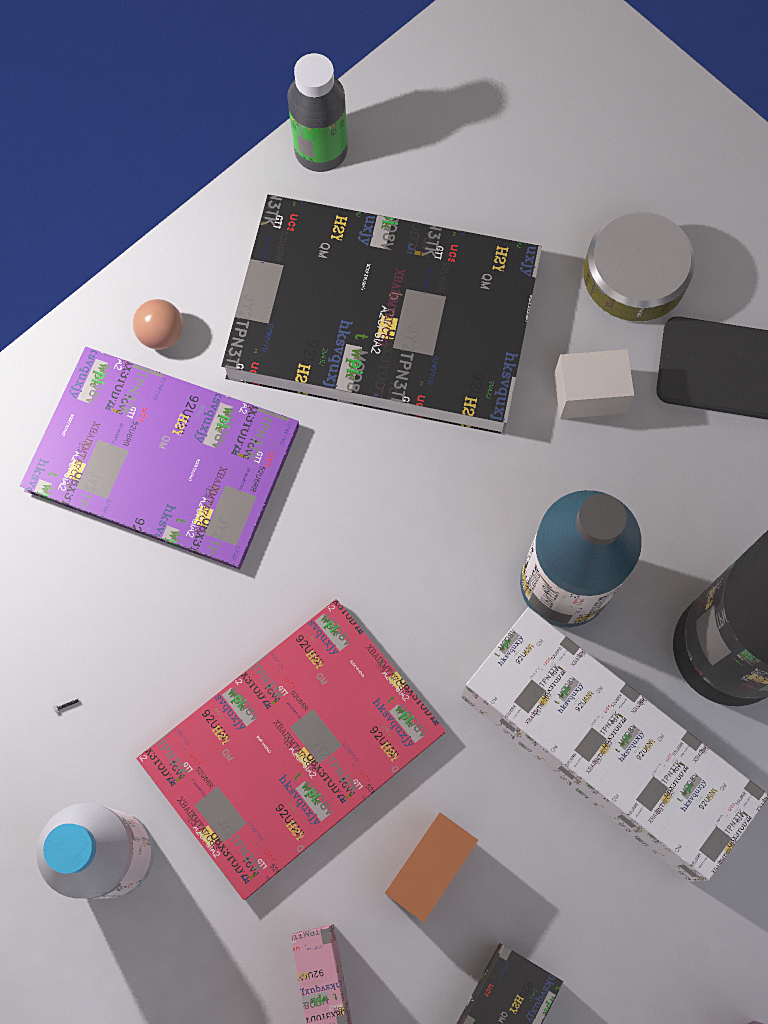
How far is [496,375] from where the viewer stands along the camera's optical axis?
3.297 ft

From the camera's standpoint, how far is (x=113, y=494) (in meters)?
0.993

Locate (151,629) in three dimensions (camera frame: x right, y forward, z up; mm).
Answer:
(-176, 976, -89)

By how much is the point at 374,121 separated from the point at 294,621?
17.20 inches

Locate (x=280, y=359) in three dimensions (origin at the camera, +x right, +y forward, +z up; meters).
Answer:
(-0.081, 1.009, 0.119)

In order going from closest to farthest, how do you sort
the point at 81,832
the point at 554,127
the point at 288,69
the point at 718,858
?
the point at 81,832
the point at 718,858
the point at 554,127
the point at 288,69

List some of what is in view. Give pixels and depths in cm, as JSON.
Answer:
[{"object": "ball", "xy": [157, 324], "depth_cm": 100.6}, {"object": "can", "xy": [638, 266], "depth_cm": 102.2}]

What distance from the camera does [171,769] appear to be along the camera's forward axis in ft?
3.065

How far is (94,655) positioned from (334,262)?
360mm

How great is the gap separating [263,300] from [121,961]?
1.657 feet

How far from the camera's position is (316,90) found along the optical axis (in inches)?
38.94

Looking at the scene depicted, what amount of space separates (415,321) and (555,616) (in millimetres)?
258

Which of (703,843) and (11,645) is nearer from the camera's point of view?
(703,843)

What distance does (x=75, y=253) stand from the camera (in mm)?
1855

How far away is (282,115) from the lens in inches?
75.52

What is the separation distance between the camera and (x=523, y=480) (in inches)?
39.70

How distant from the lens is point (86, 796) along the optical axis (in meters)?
0.941

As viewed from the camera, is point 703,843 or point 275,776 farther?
point 275,776
